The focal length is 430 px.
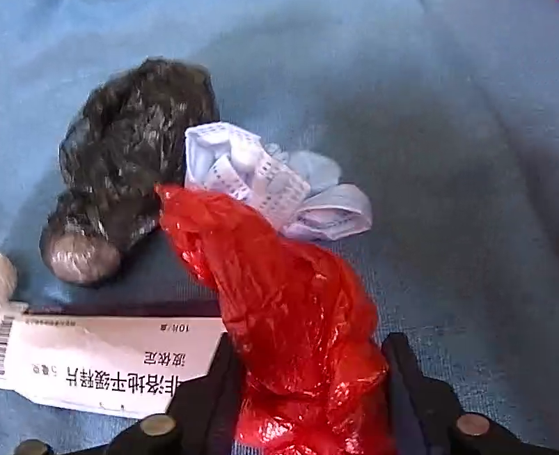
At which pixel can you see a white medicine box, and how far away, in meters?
(101,364), 0.144 meters

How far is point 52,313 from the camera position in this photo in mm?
164

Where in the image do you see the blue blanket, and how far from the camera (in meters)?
[450, 93], 0.220 meters

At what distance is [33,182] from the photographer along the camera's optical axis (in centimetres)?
23.7

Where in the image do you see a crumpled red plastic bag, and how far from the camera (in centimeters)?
(296, 315), 11.0 centimeters

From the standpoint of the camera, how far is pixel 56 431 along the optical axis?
151 millimetres

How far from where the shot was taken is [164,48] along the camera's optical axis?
29.9cm

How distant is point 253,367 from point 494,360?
0.09 meters

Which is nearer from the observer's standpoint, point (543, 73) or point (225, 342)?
point (225, 342)

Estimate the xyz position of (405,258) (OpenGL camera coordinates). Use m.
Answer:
(0.051, -0.012, -0.169)

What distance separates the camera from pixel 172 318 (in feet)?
0.50

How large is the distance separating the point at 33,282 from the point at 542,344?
0.775 feet

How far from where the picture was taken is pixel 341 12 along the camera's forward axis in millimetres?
286

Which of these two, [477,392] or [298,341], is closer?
[298,341]

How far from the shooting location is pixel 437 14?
0.27 metres

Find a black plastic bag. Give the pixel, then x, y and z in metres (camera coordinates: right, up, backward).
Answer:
(129, 162), at (-0.062, 0.027, -0.167)

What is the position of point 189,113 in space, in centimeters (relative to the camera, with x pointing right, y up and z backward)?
(-3.8, 4.7, -17.1)

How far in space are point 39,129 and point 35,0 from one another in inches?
8.58

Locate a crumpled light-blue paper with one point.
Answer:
[269,183]

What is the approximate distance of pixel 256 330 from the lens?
10.7 centimetres
